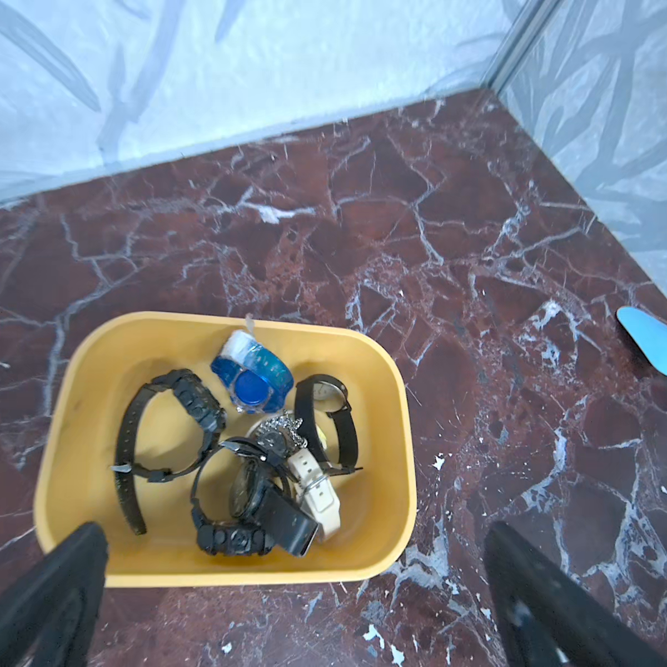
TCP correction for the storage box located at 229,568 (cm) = left: 4; down: 14
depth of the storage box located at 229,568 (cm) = 24
